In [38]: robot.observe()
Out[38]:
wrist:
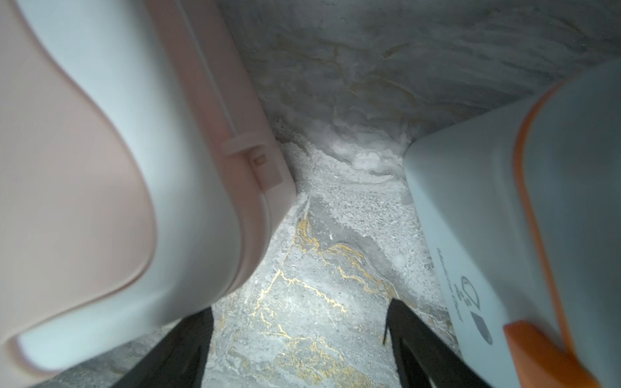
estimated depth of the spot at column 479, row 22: 193 mm
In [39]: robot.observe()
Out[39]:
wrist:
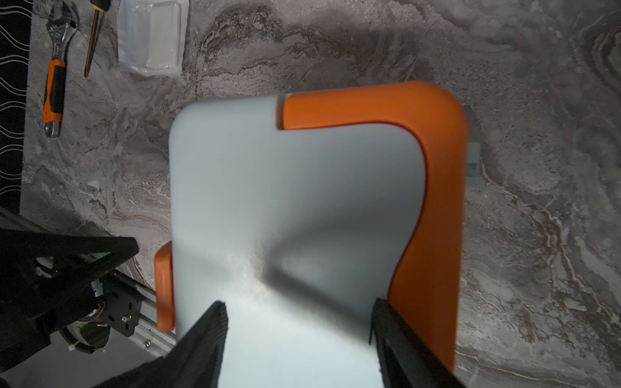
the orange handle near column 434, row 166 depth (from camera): 87 mm
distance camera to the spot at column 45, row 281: 159 mm
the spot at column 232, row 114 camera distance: 108 mm
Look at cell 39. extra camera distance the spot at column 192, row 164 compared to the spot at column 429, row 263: 28 mm
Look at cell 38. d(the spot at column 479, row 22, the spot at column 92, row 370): 504 mm
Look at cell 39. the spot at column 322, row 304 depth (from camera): 104 mm
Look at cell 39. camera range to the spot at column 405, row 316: 93 mm
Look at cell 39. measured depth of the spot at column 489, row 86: 213 mm
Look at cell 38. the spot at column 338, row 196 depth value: 211 mm
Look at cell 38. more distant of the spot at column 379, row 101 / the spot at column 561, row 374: the spot at column 379, row 101
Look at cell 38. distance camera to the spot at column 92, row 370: 239 mm
